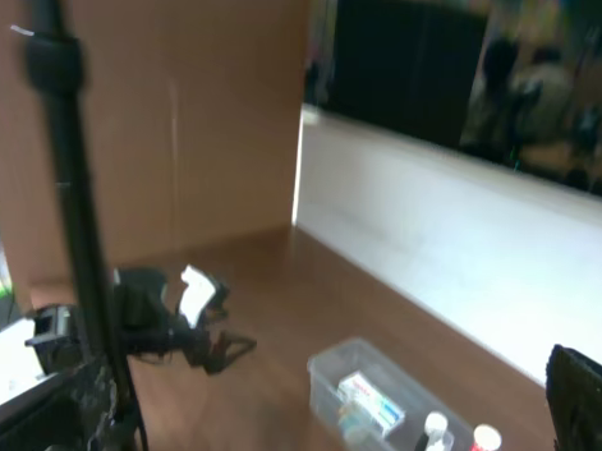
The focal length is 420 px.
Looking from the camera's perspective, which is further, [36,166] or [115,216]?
[115,216]

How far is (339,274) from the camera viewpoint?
1.187 m

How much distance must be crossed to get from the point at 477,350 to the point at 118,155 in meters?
0.975

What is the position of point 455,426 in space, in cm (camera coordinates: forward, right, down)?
(63.6, 24.2, 31.3)

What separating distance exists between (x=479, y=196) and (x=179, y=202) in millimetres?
791

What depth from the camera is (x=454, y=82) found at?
5.783 feet

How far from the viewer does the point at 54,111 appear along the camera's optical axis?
0.224 meters

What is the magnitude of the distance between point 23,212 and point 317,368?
74.7cm

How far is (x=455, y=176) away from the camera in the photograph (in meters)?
0.939

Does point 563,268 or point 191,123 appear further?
point 191,123

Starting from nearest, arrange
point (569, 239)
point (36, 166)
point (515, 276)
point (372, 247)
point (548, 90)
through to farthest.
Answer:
point (569, 239) < point (515, 276) < point (36, 166) < point (372, 247) < point (548, 90)

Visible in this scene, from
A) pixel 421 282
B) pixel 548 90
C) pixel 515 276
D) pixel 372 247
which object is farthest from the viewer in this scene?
pixel 548 90

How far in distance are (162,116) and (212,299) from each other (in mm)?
625

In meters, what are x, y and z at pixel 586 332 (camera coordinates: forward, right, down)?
(0.771, 0.547, 0.206)

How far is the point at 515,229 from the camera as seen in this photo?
848 mm

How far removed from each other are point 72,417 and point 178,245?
1205 millimetres

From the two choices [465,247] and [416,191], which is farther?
[416,191]

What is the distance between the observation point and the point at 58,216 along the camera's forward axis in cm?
99.8

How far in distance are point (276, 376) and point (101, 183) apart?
0.636 metres

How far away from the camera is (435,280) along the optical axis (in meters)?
1.034

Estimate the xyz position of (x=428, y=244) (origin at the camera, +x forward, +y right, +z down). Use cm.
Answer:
(103.5, 32.3, 4.8)

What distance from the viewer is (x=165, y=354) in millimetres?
602

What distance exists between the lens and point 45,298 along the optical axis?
0.987 meters
